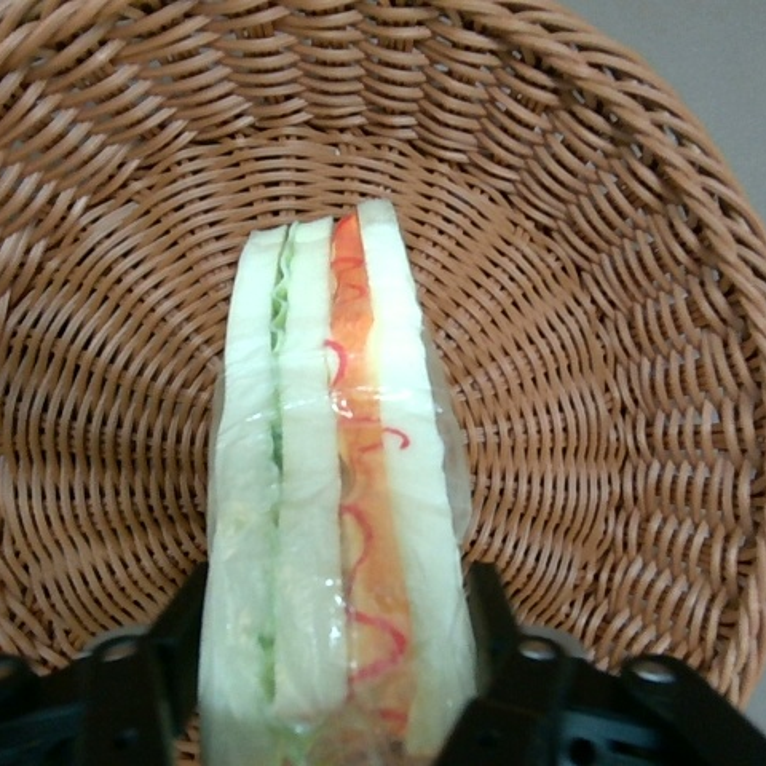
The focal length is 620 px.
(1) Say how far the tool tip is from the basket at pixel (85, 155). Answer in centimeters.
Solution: 14.9
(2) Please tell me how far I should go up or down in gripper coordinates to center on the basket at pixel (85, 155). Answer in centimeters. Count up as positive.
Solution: 11.8
